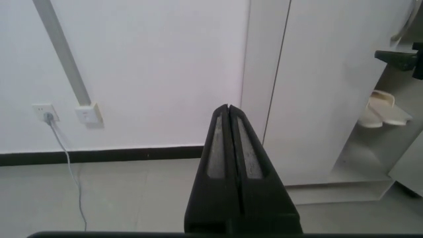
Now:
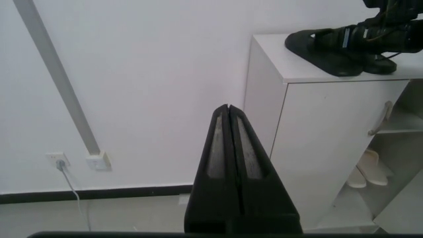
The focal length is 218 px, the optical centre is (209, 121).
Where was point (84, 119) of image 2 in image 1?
[72, 60]
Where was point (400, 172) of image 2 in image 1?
[419, 111]
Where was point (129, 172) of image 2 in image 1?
[123, 129]
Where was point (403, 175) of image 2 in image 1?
[422, 114]
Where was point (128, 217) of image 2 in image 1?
[122, 179]
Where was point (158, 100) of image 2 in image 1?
[152, 36]
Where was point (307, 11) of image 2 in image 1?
out of view
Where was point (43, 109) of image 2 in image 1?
[27, 46]
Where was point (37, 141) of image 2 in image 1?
[22, 89]
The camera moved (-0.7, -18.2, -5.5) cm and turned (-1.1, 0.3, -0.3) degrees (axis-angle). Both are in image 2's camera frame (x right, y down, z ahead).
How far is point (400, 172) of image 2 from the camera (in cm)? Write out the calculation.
In image 1: (419, 111)
Lens distortion: small
Corrected for the turn = (419, 111) rotated by (1.1, -0.3, 0.3) degrees = (417, 108)
Parallax in y = 108 - 172 = -64 px
Pixels from centre = 108 - 121 = -13 px
Depth = (focal length · move down - pixels from centre · move ahead) / parallax = (218 · (-18.2) - (-13) · (-5.5)) / (-64) = (-3967.6 - 71.5) / (-64) = -4039.1 / (-64) = 63.1 cm
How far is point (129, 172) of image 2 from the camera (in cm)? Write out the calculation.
In image 1: (123, 129)
Lens distortion: small
Corrected for the turn = (123, 129) rotated by (1.1, -0.3, 0.3) degrees = (122, 124)
Parallax in y = 124 - 172 = -48 px
Pixels from centre = 124 - 121 = 3 px
Depth = (focal length · move down - pixels from centre · move ahead) / parallax = (218 · (-18.2) - 3 · (-5.5)) / (-48) = (-3967.6 - (-16.5)) / (-48) = -3951.1 / (-48) = 82.3 cm
